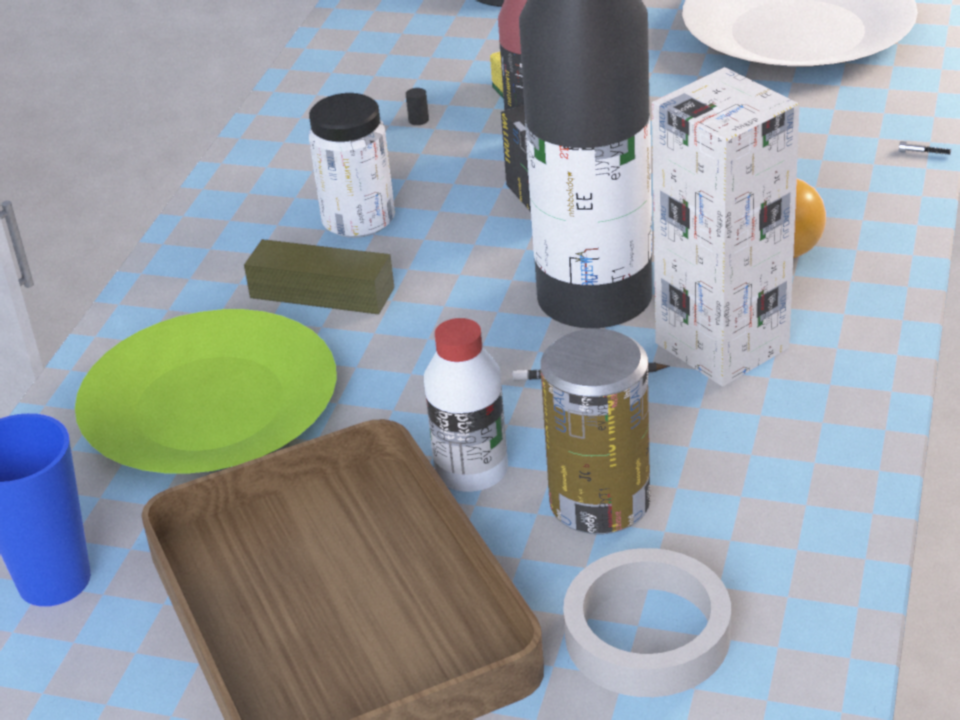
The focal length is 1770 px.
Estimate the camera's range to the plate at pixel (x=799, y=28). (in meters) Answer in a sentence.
The depth is 1.649 m.
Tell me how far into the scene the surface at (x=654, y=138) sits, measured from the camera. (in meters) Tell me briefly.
1.184 m.
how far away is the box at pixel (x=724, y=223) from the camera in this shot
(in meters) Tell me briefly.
Somewhere near 1.162 m.
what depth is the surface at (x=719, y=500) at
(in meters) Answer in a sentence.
I'd say 1.155 m.
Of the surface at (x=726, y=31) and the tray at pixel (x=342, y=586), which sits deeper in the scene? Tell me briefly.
The surface at (x=726, y=31).
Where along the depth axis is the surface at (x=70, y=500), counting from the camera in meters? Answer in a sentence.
That's 1.086 m.
